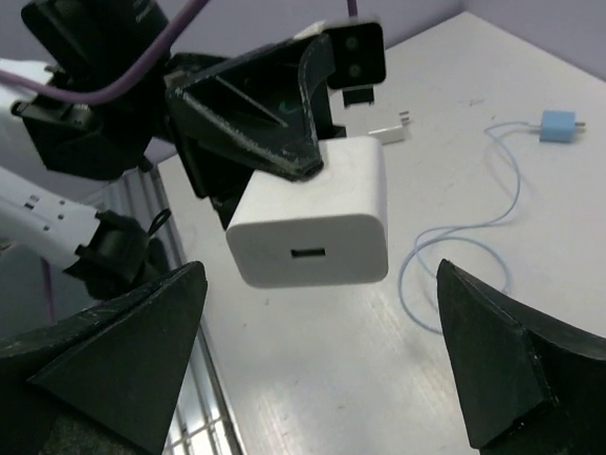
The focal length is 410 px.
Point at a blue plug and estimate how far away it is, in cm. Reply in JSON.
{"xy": [559, 127], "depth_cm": 57.1}
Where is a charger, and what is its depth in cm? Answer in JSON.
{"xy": [316, 217], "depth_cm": 13.0}
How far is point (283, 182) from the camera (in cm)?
15.0
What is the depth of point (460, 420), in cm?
40.5
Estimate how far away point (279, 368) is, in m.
0.481
